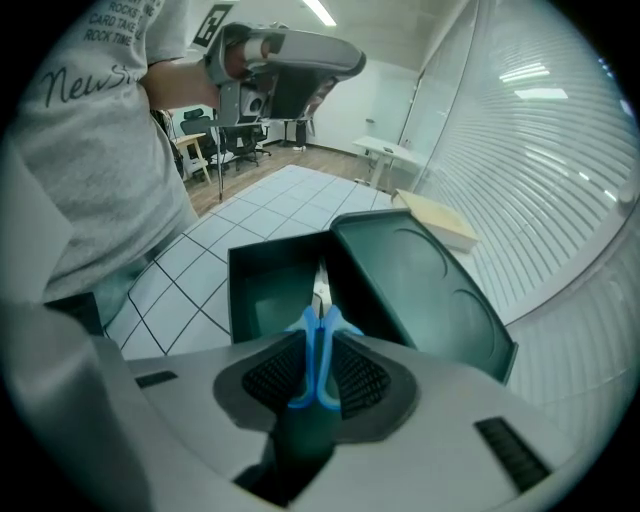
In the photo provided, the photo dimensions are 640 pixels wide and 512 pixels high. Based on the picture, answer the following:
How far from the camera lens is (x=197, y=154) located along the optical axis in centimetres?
156.9

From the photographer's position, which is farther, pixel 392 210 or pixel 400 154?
pixel 400 154

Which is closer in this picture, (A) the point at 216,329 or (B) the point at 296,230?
(A) the point at 216,329

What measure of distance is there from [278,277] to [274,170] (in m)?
2.617

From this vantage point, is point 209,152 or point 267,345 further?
point 209,152

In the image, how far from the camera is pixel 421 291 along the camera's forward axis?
4.90 inches

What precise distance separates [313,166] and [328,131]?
176.5 cm

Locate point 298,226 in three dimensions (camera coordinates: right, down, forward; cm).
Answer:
(-4.0, -5.2, 26.3)

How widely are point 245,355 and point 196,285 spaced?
163 millimetres

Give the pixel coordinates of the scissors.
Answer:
(320, 318)

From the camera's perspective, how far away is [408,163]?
3.658 ft

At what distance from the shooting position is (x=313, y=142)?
3581 millimetres

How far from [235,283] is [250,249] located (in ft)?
0.122

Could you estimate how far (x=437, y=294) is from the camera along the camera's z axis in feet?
0.405

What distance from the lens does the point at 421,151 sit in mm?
1029

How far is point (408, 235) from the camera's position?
17.3 cm

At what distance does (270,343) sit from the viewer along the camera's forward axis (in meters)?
0.074

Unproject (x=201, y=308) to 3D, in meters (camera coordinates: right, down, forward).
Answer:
(-0.145, 0.064, 0.150)

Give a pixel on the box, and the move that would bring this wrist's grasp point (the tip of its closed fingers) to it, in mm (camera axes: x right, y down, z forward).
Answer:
(252, 284), offset (-77, -17, 69)
